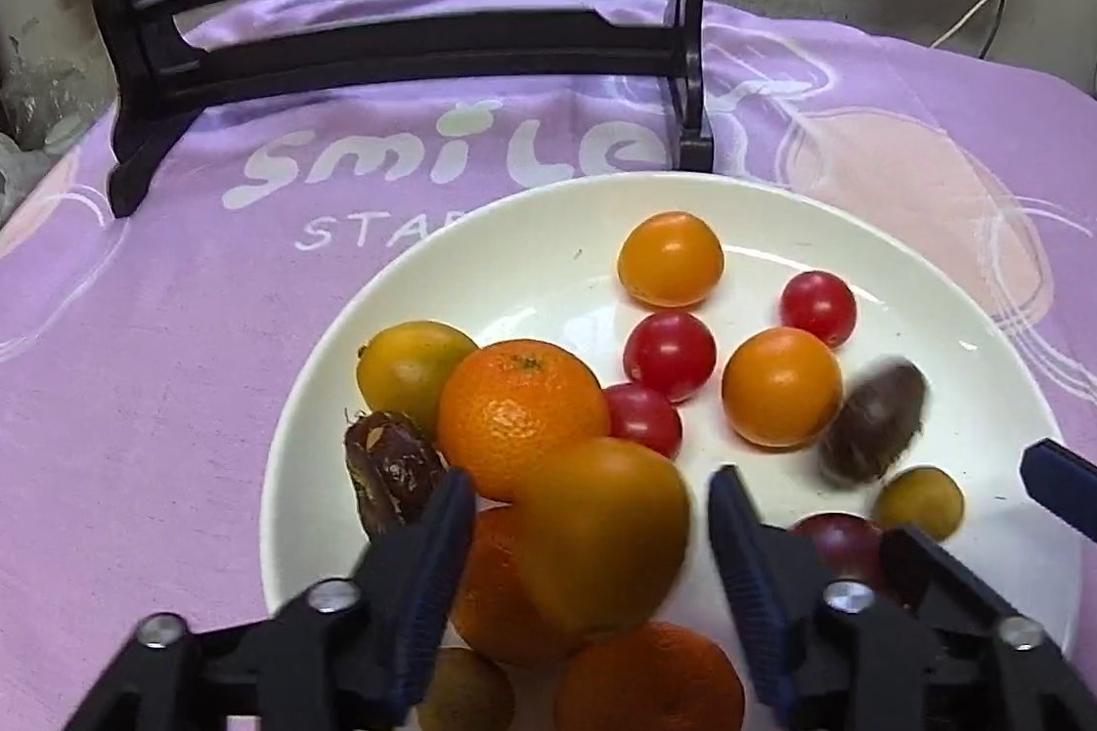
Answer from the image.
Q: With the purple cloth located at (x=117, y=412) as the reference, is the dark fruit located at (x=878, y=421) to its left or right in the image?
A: right
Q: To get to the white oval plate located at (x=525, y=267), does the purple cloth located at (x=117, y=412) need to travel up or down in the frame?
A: up
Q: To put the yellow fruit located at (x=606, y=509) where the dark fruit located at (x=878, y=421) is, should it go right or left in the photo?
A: right
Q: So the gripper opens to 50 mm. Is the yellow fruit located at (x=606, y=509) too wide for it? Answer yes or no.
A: no
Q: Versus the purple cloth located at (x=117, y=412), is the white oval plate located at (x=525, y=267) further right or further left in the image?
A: right
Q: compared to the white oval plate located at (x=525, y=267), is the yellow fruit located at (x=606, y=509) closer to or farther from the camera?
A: closer
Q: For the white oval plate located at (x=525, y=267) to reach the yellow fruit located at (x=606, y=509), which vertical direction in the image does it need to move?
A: down
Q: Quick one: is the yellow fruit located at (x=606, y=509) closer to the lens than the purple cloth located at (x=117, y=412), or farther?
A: closer
